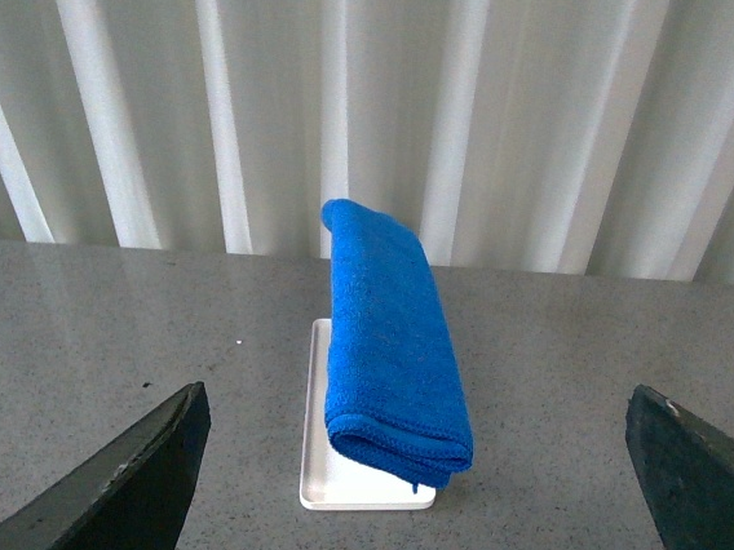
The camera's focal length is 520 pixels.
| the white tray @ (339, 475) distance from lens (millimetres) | 412 |
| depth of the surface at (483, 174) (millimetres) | 688 |
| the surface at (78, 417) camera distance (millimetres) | 461 |
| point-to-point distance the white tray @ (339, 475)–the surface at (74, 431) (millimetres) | 239 |
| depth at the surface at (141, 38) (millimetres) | 640 |
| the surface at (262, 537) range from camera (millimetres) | 363 |
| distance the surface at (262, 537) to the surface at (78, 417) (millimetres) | 220 |
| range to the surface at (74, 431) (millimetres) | 445 |
